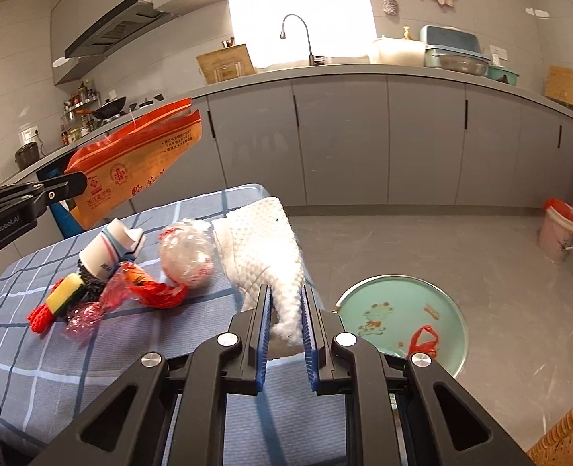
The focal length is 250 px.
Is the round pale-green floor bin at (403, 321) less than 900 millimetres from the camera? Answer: Yes.
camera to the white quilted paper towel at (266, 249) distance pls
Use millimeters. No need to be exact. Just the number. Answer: 144
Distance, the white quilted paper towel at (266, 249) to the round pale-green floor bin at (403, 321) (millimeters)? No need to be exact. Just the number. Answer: 404
